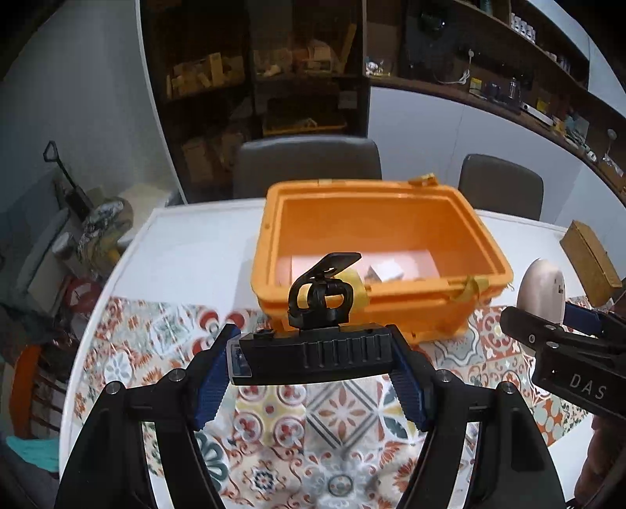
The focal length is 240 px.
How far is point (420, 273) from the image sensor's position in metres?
0.38

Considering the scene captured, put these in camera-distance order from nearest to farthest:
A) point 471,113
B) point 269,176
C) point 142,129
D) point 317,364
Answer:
point 317,364
point 269,176
point 471,113
point 142,129

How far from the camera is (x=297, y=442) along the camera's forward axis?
23.8 centimetres

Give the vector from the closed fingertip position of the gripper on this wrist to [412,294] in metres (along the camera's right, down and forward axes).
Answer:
(0.095, -0.009, 0.077)

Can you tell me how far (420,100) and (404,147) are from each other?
0.696ft

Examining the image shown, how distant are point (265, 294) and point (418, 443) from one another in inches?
10.56

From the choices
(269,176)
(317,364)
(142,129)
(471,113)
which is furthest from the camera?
(142,129)

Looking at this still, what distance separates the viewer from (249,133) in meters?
0.94

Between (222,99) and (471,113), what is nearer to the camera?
(471,113)

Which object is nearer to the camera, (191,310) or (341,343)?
(341,343)

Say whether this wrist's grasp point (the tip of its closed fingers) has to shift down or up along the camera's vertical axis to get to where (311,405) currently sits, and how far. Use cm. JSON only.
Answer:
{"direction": "down", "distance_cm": 14.1}

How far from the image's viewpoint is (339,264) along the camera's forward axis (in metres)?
0.11

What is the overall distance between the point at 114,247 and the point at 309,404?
3.814 ft

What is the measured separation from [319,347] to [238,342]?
0.117 ft

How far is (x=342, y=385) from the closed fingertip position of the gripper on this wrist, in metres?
0.20

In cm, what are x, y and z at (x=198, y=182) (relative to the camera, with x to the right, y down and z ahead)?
(-57.0, -42.8, 108.5)

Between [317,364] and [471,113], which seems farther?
[471,113]

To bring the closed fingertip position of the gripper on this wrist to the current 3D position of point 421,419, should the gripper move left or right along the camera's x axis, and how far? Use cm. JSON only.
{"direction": "right", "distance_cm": 3.8}

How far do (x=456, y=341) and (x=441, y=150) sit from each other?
83.0 centimetres

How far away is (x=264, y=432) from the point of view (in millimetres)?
245

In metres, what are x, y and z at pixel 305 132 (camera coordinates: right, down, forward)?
(-0.020, -0.557, 0.894)

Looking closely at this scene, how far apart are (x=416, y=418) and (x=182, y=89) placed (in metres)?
1.18

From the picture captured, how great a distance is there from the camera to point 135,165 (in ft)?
3.86

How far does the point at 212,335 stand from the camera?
33.7 centimetres

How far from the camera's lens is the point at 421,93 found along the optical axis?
629 mm

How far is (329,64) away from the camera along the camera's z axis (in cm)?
69.8

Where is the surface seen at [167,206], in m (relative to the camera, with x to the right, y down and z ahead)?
(-0.754, -0.317, 1.082)
